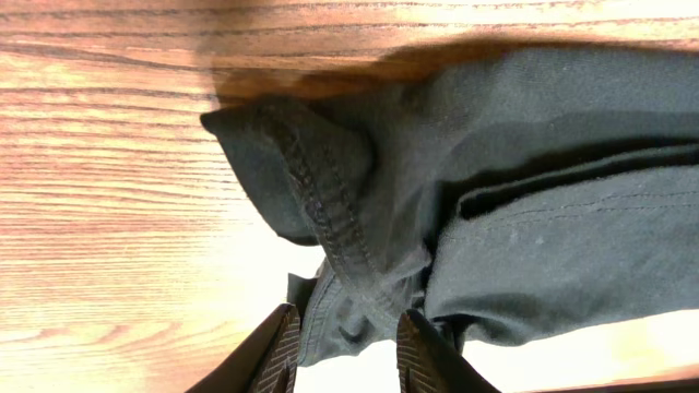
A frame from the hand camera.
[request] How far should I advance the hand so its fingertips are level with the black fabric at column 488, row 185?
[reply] About 5.8 cm.
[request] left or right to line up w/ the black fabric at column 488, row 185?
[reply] Right, I think.
